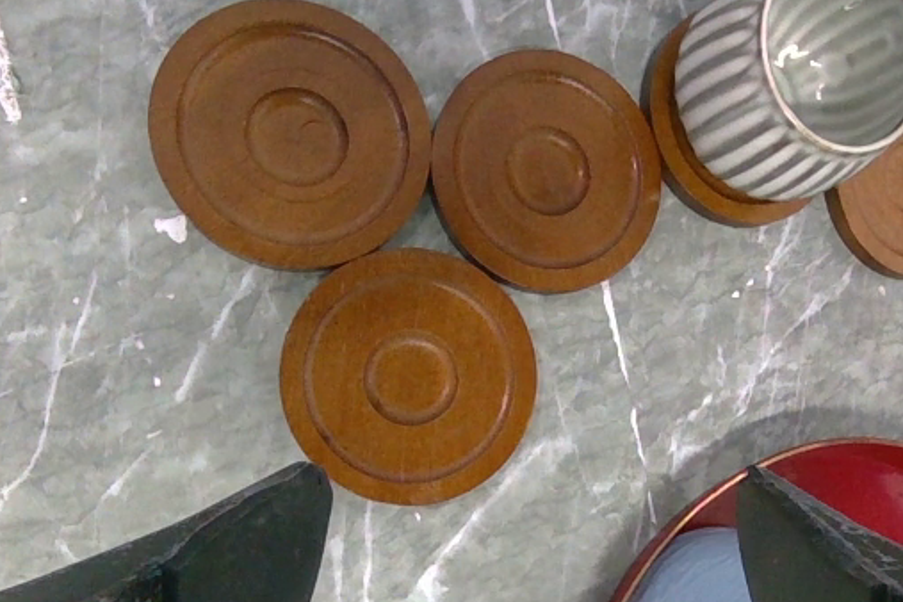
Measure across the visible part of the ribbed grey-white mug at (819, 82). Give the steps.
True span ≈ 9.8 cm
Edge pixels: (705, 7), (900, 135)
Apparent span = √((900 − 705)² + (135 − 7)²) = 233 px
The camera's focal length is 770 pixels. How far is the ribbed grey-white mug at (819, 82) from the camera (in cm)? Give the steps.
Depth = focal length × true span / apparent span = 770 × 9.8 / 233 = 32.4 cm
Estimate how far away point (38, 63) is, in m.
0.291
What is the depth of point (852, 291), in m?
0.416
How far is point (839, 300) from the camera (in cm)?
41.3
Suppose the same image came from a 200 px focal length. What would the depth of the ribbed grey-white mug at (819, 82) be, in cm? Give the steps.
Depth = focal length × true span / apparent span = 200 × 9.8 / 233 = 8.4 cm
